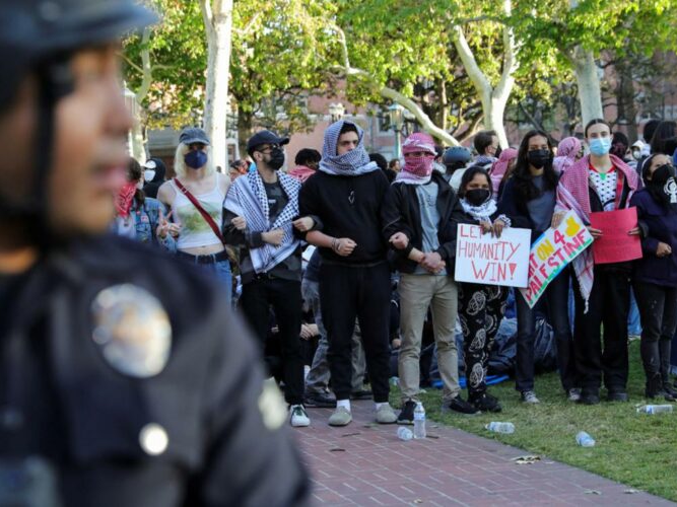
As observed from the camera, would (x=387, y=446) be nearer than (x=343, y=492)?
No

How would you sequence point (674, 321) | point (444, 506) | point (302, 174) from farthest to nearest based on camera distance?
1. point (302, 174)
2. point (674, 321)
3. point (444, 506)

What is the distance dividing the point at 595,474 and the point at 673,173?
337cm

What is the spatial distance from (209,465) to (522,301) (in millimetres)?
8873

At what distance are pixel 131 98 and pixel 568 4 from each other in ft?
73.0

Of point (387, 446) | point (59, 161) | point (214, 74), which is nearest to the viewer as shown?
point (59, 161)

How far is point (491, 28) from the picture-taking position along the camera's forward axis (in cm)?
3929

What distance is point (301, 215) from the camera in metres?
9.66

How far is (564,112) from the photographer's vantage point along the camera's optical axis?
5683 centimetres

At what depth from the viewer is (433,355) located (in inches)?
458

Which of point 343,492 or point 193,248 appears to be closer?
point 343,492

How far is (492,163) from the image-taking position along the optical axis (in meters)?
13.9

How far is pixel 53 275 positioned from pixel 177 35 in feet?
125

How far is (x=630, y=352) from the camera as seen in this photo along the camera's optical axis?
1300cm

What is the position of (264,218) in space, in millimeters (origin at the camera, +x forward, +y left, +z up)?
(9558, 545, 258)

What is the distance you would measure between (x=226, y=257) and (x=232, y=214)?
329 mm

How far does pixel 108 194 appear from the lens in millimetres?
1580

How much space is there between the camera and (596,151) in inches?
396

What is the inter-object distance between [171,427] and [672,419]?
27.1 feet

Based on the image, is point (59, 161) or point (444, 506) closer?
point (59, 161)

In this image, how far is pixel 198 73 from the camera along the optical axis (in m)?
45.1

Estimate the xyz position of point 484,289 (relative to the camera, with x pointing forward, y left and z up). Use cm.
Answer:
(1017, -114, -28)

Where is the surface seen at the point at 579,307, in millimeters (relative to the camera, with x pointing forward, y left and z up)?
(10289, -1901, -429)
